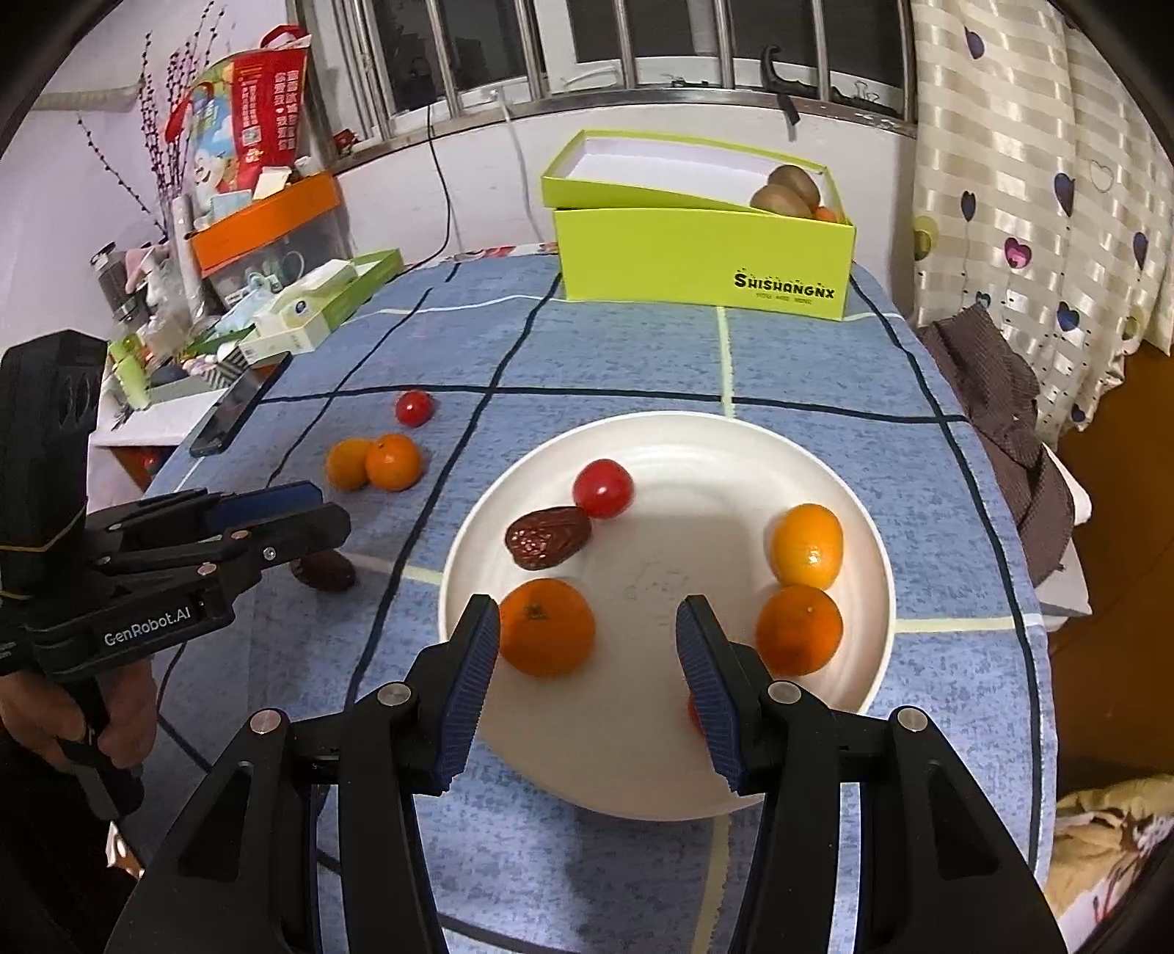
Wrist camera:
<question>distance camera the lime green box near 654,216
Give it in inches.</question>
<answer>approximately 12.9 inches</answer>
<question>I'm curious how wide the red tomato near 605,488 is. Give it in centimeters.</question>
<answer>approximately 2.8 centimeters</answer>
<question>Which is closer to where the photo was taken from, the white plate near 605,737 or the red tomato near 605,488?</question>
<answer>the white plate</answer>
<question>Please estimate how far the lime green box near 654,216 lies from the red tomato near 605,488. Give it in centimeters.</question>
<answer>approximately 26.1 centimeters</answer>
